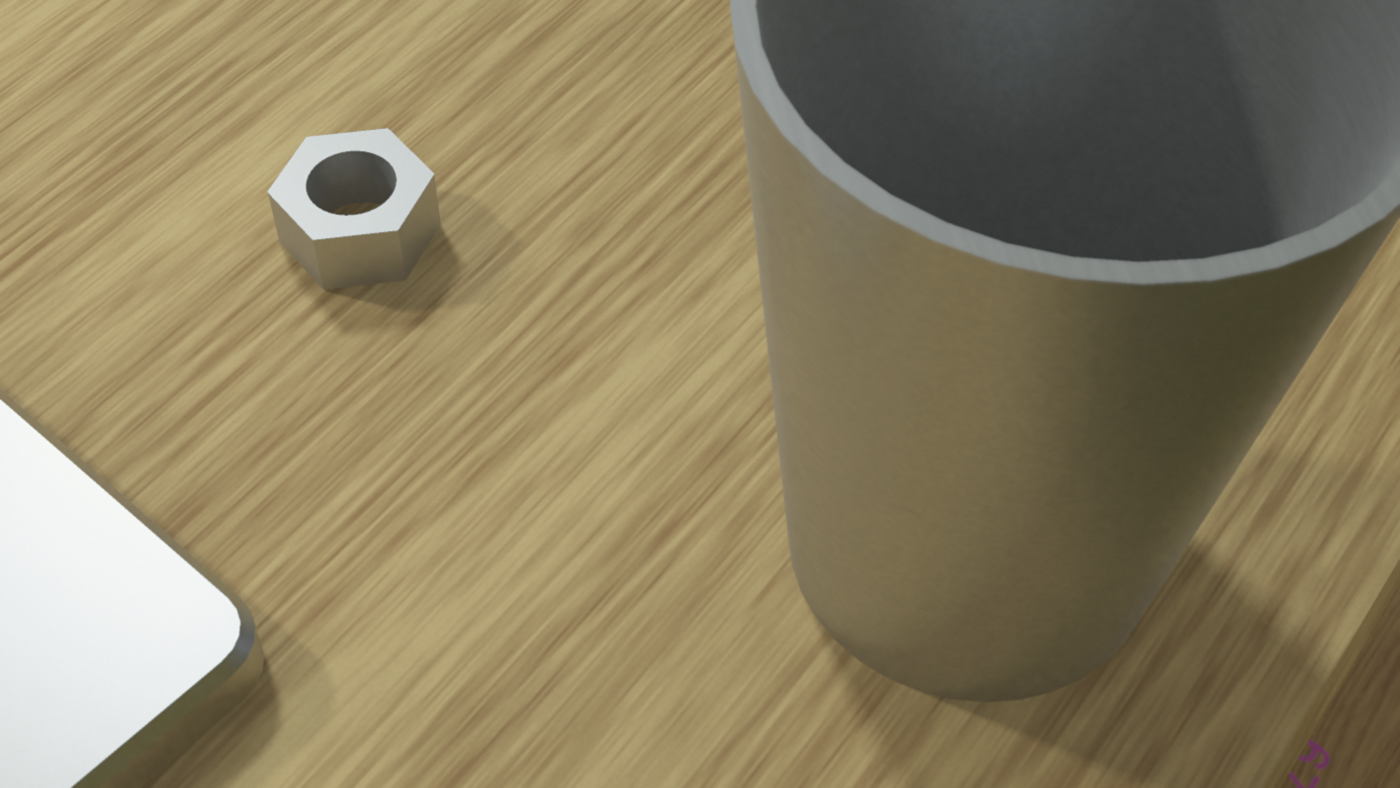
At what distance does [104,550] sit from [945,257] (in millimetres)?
154

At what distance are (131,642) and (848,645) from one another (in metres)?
0.109

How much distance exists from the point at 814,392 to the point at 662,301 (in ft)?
0.329

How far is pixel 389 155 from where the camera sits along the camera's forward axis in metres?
0.345

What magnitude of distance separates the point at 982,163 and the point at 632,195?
8.9 centimetres

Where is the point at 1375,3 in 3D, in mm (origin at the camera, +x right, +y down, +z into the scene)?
(83, -48, 234)

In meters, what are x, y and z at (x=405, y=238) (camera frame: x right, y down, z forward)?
(-0.052, -0.028, 0.338)

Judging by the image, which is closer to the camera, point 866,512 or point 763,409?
point 866,512

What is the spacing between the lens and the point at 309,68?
1.241 feet

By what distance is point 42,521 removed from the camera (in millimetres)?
297

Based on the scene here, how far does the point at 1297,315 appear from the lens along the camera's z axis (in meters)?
0.212

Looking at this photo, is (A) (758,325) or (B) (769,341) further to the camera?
(A) (758,325)

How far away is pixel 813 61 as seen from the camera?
256 mm

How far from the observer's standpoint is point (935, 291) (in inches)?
8.16

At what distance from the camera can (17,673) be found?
28.0cm

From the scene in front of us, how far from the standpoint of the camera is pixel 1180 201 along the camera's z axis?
0.279 metres

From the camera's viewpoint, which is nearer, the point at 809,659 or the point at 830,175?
the point at 830,175
